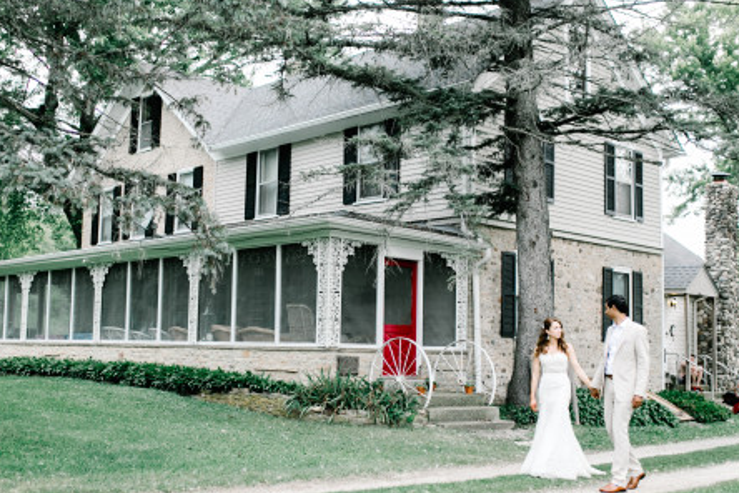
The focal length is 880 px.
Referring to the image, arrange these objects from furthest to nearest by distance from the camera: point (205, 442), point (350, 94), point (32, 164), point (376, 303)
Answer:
point (350, 94) → point (376, 303) → point (205, 442) → point (32, 164)

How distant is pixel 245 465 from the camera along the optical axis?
9424mm

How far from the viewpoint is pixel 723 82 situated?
28888 mm

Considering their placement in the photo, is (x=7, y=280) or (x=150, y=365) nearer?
(x=150, y=365)

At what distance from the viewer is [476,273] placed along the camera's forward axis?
1696cm

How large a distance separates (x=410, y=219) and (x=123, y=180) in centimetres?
1028

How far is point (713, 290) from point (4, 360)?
18.8 meters

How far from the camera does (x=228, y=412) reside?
46.5 ft

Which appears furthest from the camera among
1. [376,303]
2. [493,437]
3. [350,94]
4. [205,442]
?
[350,94]

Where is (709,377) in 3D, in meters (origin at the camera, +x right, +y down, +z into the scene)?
(9.43, 3.62, 24.71)

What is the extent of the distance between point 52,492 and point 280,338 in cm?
898

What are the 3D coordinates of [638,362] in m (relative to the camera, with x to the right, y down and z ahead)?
(2.55, 1.10, 8.44)

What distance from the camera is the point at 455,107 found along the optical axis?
14253 mm

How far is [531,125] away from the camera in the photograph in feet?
50.0

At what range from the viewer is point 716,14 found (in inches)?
1062

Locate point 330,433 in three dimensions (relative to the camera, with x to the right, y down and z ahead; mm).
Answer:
(-548, 2617, 12277)

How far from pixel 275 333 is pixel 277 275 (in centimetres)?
110

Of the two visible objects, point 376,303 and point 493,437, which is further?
point 376,303

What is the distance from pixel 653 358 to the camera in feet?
72.4

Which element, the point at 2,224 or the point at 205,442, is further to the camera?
the point at 2,224

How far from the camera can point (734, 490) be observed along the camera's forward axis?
29.3 feet

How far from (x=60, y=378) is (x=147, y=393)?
4.42 meters

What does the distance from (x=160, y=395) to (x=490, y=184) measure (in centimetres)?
733
